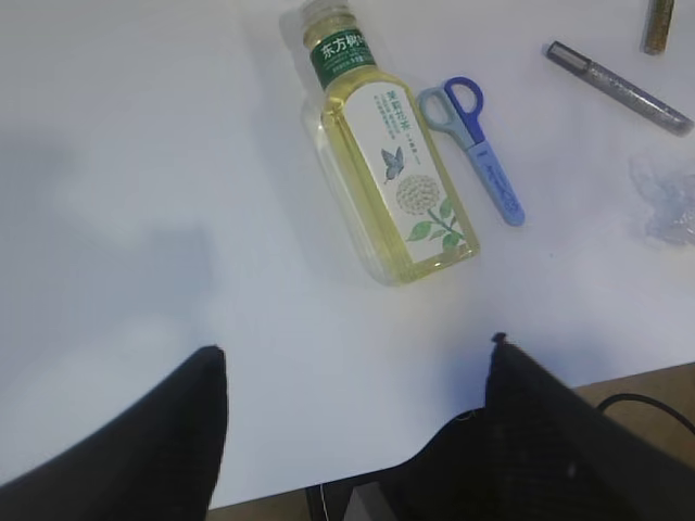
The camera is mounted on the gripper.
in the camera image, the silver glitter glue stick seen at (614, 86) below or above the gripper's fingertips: Above.
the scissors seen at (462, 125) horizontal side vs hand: Right.
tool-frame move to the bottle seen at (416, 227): 3.9 centimetres to the right / 3.8 centimetres down / 21.3 centimetres forward.
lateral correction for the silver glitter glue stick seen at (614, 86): 20.5 centimetres to the right.
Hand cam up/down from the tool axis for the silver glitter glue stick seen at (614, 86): Up.
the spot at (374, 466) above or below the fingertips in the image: Below.
